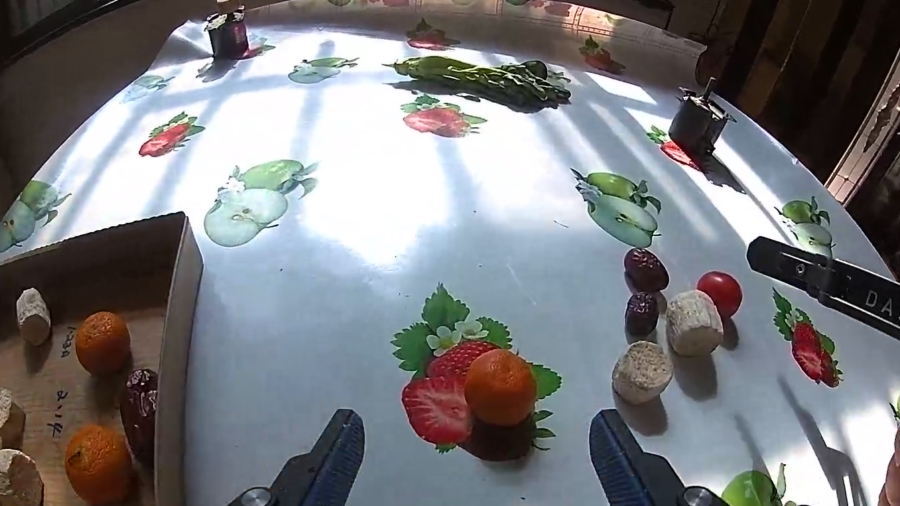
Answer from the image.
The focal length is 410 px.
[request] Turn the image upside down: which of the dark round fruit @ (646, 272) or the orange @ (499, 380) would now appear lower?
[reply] the dark round fruit
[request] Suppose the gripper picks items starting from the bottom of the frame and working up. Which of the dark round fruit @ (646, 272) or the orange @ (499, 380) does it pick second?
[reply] the dark round fruit
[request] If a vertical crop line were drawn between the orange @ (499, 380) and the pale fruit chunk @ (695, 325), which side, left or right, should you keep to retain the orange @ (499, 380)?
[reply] left
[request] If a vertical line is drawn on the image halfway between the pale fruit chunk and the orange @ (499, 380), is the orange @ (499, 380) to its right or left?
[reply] left
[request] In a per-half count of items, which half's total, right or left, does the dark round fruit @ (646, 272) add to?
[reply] right
